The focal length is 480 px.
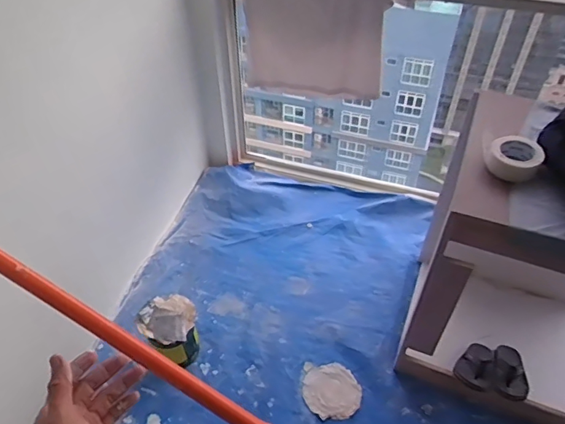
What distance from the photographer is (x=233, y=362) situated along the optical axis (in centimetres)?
165.6

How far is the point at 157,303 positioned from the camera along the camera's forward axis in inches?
61.73

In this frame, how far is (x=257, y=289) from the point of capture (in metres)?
1.85

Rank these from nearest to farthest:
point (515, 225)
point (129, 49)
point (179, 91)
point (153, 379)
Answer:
point (515, 225) < point (153, 379) < point (129, 49) < point (179, 91)

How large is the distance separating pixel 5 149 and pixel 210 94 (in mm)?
816

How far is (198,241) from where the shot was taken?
200.0cm

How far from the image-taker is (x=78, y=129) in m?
1.79

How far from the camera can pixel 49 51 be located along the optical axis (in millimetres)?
1645

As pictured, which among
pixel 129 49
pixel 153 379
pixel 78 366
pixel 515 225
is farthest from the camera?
pixel 129 49

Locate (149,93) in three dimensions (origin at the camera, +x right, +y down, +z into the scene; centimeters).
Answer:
(-53.4, -47.4, 190.9)

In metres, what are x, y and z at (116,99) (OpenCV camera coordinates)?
(-0.645, -0.439, 1.846)

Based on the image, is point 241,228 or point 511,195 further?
point 241,228

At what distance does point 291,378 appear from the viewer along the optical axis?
5.298ft

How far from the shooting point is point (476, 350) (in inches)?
63.16

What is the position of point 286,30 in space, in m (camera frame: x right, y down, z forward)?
(0.015, -0.739, 1.970)

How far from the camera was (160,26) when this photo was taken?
1.77 meters

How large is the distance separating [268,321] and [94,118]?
40.07 inches

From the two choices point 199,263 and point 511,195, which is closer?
point 511,195

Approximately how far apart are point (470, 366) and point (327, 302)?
1.771 feet

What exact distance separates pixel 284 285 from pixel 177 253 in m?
0.45

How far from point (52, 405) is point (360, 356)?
137.5cm

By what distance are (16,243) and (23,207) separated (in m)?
0.13

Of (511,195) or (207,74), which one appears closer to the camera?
(511,195)
